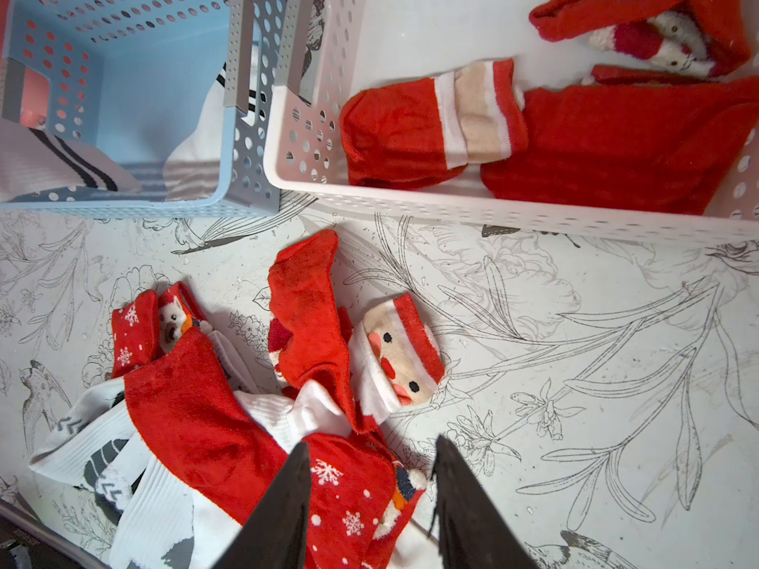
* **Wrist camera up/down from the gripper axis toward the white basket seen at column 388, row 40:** Up.
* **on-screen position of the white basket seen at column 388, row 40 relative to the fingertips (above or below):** Above.
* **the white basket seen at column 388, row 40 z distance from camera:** 27.9 cm.
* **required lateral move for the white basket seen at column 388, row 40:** Right.
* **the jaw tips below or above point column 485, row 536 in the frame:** Above.
